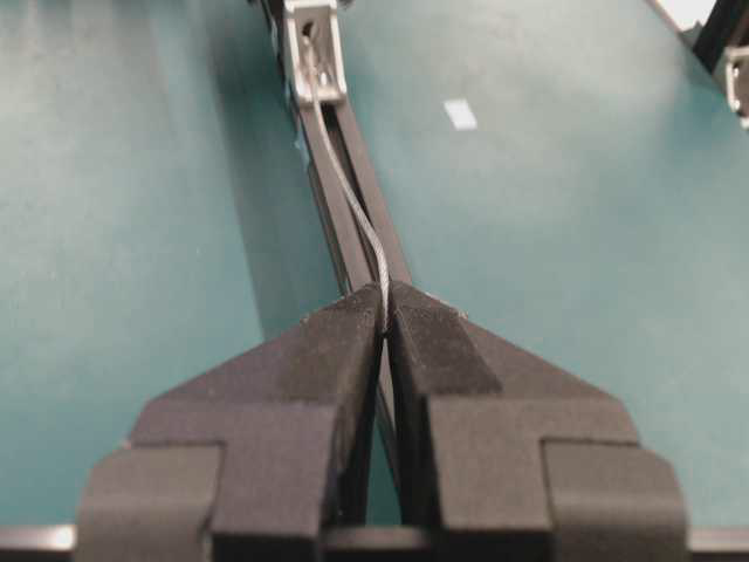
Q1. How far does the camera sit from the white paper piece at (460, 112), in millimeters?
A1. 335

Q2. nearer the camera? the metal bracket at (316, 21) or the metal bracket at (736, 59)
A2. metal bracket at (316, 21)

